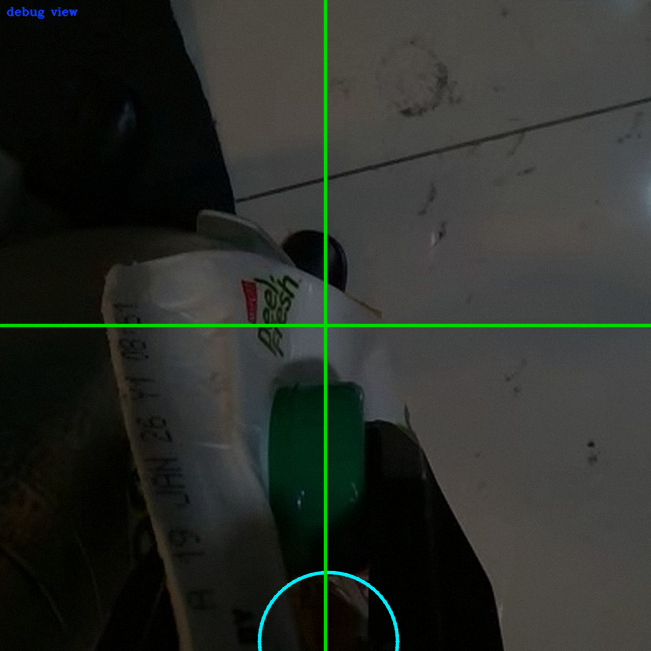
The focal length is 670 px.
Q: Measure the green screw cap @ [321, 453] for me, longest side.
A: I'd put the green screw cap @ [321, 453] at 0.025 m.
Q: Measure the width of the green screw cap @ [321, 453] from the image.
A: About 0.012 m across.
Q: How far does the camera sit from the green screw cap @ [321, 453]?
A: The green screw cap @ [321, 453] sits about 0.084 m away.
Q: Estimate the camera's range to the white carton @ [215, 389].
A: The depth is 0.085 m.
